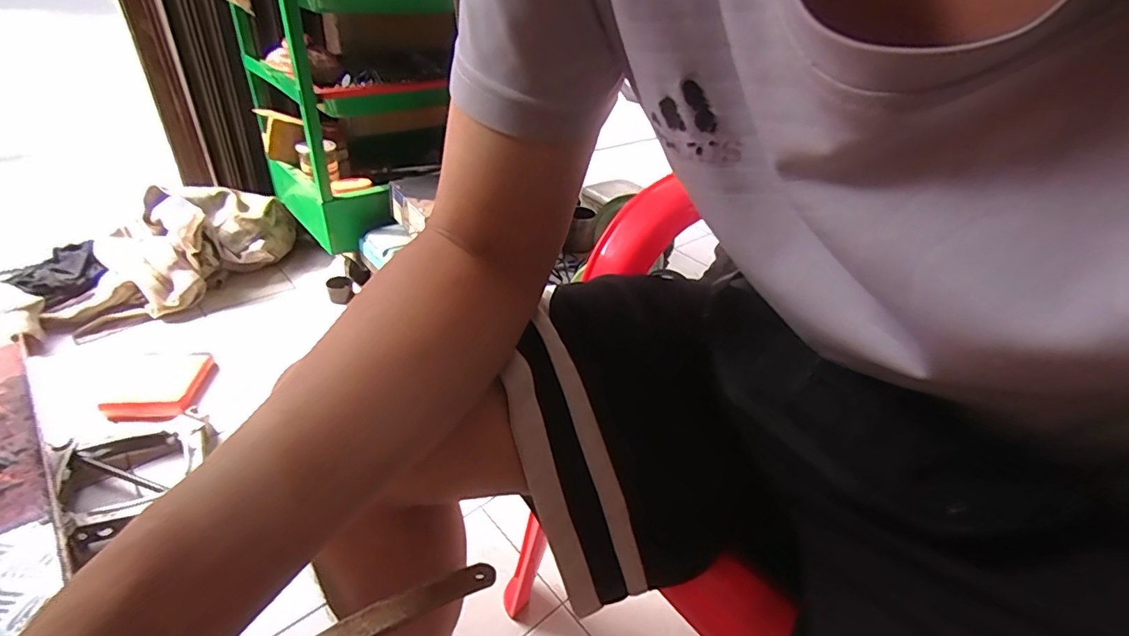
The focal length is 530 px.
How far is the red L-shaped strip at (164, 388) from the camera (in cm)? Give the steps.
Endpoints: (98, 409), (216, 364)
Actual size: about 23.0 cm
Apparent size = sqrt((216 - 98)^2 + (409 - 364)^2) = 126 px
Depth = focal length * actual size / apparent size = 530 * 23.0 / 126 = 96.7 cm
